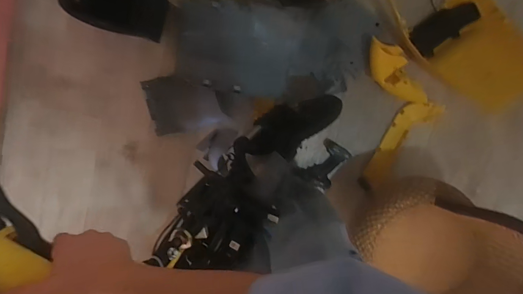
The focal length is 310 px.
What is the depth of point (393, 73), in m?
1.18
